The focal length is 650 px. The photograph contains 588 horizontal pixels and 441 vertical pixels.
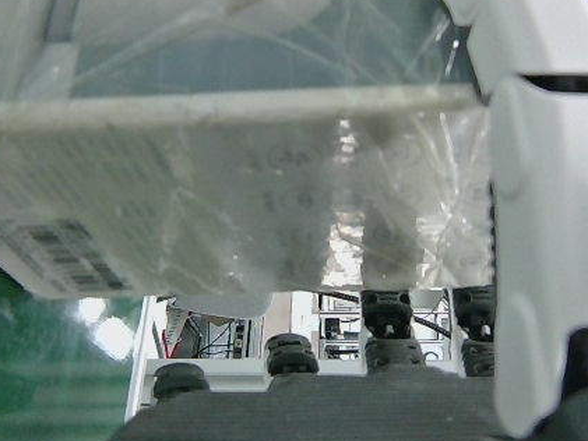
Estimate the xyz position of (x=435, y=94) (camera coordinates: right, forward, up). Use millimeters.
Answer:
(30, 135, 27)

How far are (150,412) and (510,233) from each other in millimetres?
68

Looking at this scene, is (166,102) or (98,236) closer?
(166,102)

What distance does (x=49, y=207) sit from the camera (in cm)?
16.7

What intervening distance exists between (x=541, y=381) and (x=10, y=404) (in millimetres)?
158

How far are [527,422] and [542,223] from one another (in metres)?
0.025

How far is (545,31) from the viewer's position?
0.088m

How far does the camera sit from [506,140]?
0.089 meters

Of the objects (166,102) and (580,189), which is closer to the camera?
(580,189)

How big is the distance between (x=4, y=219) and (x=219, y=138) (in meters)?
0.066

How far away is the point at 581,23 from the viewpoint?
9.0cm

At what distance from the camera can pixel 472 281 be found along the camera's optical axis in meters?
0.177

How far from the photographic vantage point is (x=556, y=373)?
79 mm

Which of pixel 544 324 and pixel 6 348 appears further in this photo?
pixel 6 348

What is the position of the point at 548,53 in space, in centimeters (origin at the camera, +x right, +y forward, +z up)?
(3.5, 8.6, 2.3)

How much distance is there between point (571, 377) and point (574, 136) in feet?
0.101

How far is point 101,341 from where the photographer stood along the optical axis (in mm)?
258

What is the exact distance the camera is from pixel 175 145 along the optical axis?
0.146 m

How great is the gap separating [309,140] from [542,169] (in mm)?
68

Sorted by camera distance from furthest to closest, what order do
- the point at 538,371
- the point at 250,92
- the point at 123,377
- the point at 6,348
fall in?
the point at 123,377 → the point at 6,348 → the point at 250,92 → the point at 538,371

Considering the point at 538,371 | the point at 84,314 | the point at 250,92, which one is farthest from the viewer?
the point at 84,314

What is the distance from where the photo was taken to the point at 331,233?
0.177 metres

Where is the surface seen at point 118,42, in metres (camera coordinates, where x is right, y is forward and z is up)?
(-0.040, 0.150, 0.041)
